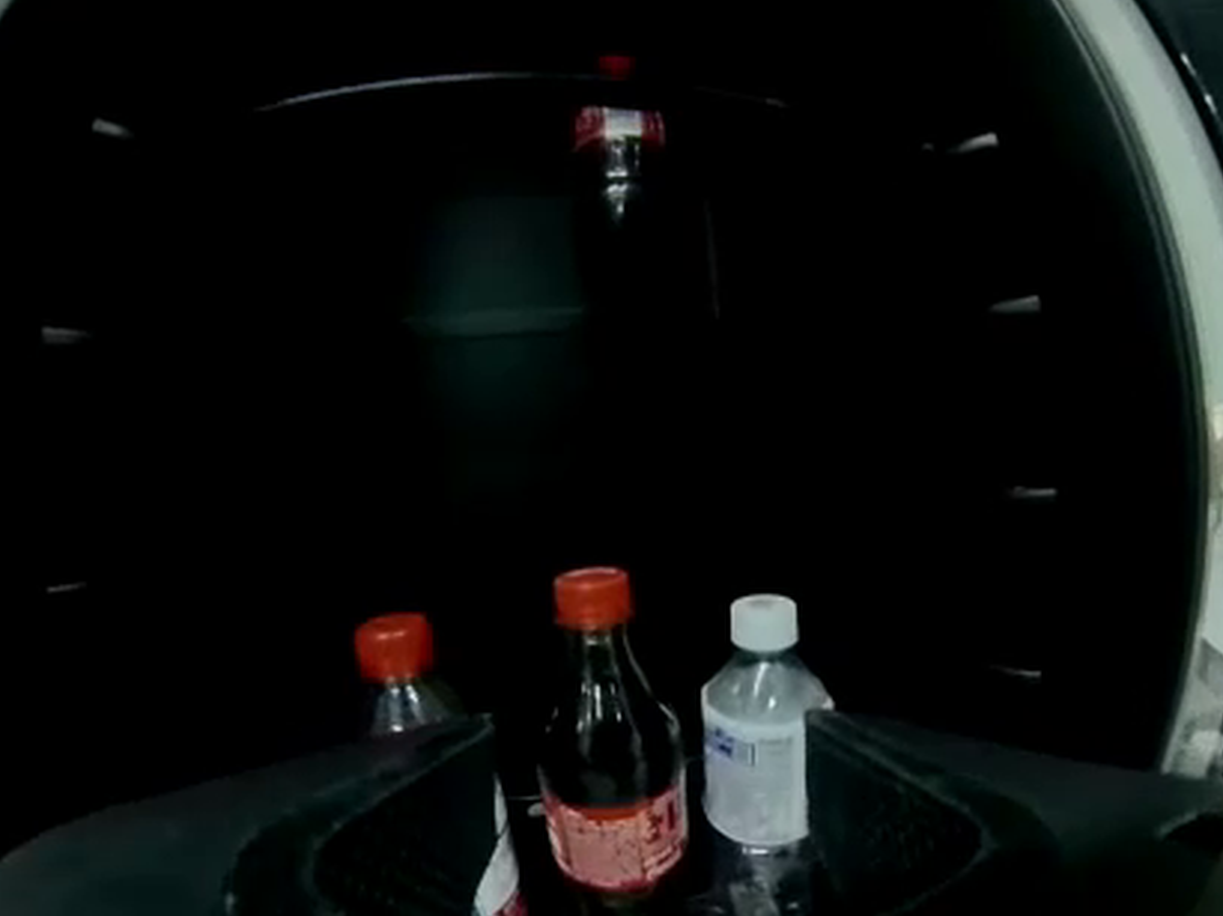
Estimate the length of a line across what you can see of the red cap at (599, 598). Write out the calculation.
True size ≈ 2.8 cm
Opposite edges: (556, 598), (630, 598)
Apparent size = 630 - 556 = 74 px
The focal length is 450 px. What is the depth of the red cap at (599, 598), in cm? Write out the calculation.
Depth = focal length × true size / apparent size = 450 × 2.8 / 74 = 17.0 cm
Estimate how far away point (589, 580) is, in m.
0.165
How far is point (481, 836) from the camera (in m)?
0.079
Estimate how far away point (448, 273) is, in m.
0.319
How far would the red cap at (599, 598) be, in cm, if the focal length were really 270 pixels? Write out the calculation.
Depth = focal length × true size / apparent size = 270 × 2.8 / 74 = 10.2 cm
